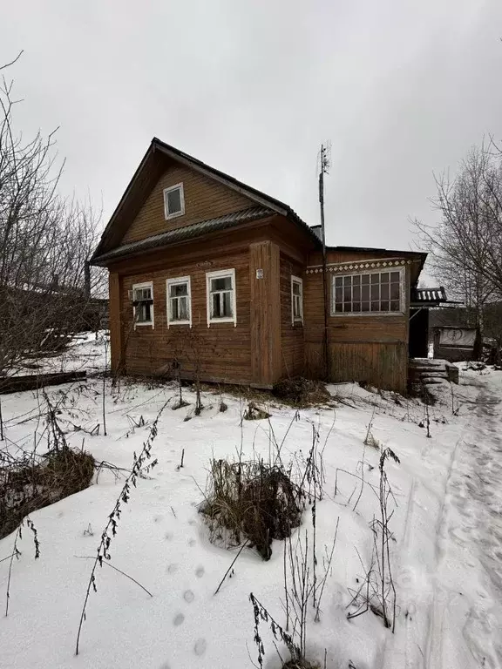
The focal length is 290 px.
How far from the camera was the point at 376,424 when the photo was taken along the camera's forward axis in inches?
220

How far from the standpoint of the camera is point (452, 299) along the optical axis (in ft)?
77.6

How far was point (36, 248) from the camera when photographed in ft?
10.4

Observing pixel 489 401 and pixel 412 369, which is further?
pixel 412 369

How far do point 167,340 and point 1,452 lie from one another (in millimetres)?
6972

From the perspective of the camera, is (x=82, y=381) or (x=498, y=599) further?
(x=82, y=381)

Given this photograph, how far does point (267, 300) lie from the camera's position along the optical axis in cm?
752

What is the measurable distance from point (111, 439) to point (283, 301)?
218 inches

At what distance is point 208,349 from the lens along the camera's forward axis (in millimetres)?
8812

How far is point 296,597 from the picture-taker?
5.46 feet

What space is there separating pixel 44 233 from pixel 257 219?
4.86 metres

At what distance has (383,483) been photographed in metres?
3.30

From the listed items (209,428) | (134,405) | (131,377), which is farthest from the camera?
(131,377)

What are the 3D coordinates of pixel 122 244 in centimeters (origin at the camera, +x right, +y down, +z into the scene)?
(-497, -349, 1135)

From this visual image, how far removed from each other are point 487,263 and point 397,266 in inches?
95.7

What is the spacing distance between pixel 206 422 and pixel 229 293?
13.9ft

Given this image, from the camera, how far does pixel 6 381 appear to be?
331cm

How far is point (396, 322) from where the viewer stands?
27.4 feet

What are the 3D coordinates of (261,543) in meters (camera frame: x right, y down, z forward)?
(0.08, 1.59, 2.24)

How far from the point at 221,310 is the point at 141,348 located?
391 centimetres

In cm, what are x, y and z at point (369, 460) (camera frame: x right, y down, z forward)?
(158, 169, 394)

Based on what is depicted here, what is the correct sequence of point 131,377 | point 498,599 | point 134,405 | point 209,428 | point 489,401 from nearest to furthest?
point 498,599 → point 209,428 → point 134,405 → point 489,401 → point 131,377

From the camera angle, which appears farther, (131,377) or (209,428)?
(131,377)
